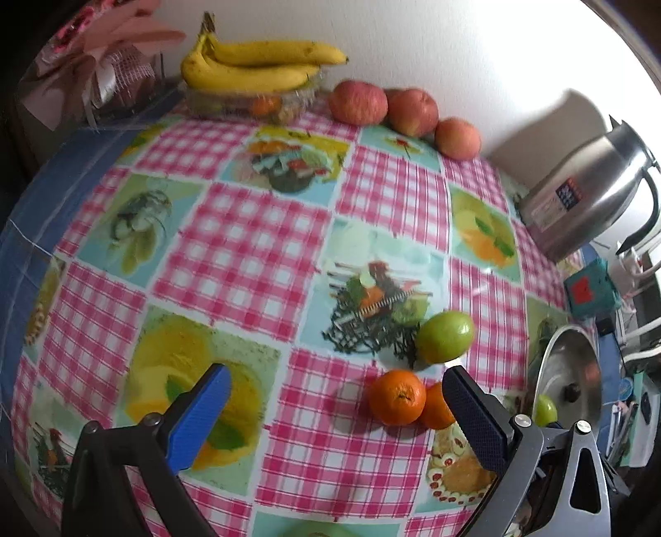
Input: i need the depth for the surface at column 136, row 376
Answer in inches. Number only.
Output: 5.5
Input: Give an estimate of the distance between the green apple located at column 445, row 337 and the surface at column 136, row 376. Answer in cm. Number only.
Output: 23.2
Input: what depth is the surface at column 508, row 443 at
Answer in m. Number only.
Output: 0.057
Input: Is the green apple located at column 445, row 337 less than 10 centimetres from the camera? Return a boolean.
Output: False
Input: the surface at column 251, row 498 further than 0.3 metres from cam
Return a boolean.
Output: False
